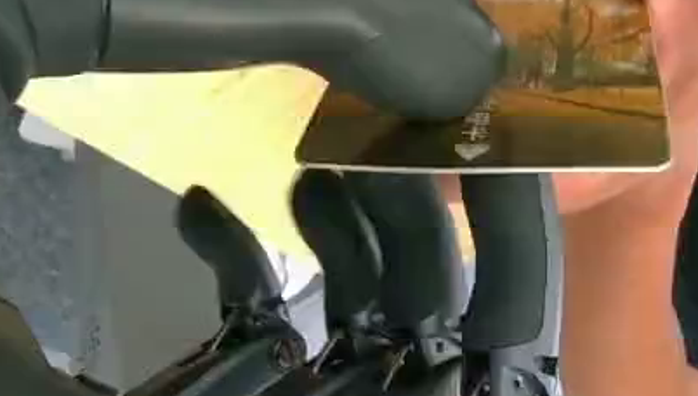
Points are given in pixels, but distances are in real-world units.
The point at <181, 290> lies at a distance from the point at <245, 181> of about 62.5 centimeters.
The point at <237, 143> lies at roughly 46.1 centimeters from the camera.
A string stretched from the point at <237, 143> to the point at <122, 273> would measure 63.7 centimeters.
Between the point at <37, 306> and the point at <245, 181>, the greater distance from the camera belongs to the point at <37, 306>.
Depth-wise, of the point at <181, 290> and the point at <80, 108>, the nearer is the point at <80, 108>.
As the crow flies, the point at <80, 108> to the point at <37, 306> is 129.0 centimeters.
